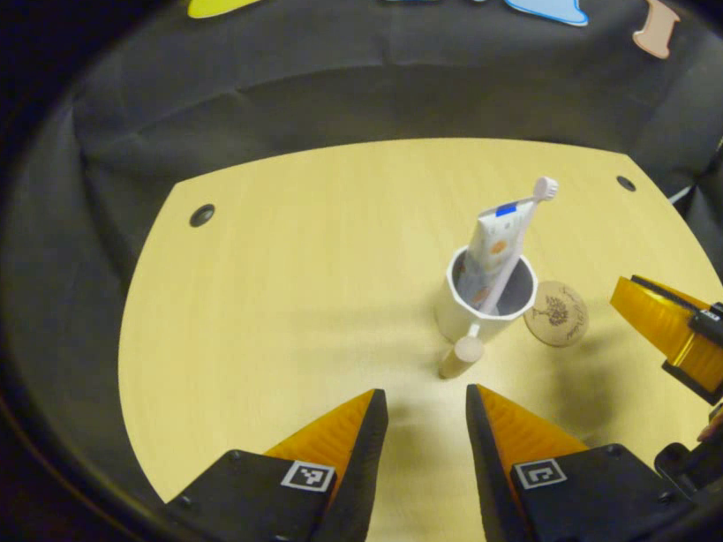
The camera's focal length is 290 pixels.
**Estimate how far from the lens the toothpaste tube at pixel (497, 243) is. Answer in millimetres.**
Approximately 164 millimetres.

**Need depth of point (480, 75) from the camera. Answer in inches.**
I'd say 14.5 inches.

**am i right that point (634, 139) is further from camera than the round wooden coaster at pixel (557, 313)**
Yes.

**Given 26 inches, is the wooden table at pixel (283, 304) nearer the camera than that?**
Yes.

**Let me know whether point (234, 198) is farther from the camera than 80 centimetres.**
No.

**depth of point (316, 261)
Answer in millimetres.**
Close to 346 millimetres.

